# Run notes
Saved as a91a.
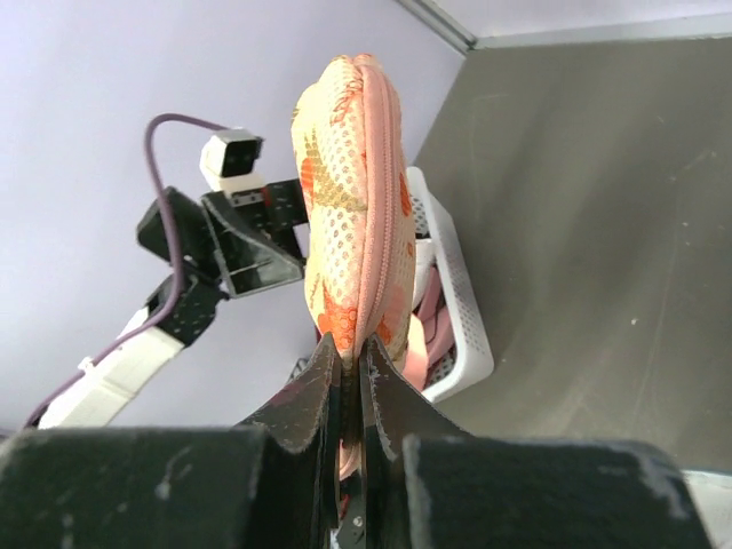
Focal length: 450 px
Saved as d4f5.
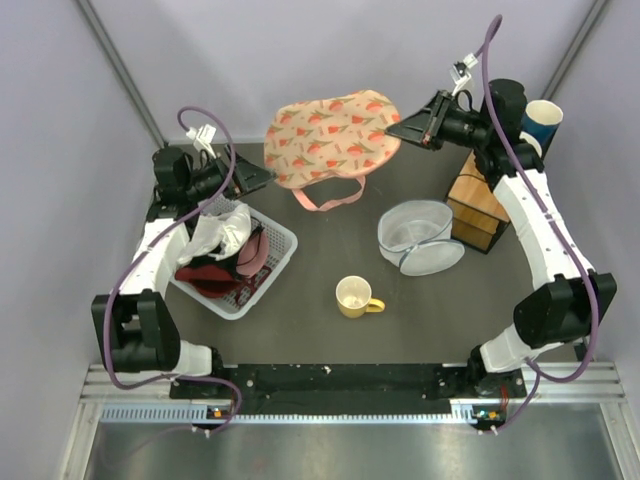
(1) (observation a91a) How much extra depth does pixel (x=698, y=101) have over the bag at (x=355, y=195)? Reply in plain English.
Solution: I'd say 34.2 cm.
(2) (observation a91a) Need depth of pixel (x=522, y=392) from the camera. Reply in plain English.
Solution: That's 53.0 cm.
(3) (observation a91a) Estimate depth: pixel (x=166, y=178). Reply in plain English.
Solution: I'd estimate 75.1 cm.
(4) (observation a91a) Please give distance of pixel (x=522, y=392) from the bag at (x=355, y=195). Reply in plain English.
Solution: Just about 47.7 cm.
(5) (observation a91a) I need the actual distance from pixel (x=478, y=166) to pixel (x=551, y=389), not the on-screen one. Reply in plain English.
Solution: Straight line: 37.0 cm.
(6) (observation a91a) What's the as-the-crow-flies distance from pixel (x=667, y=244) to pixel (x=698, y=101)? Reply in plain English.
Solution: approx 15.8 cm
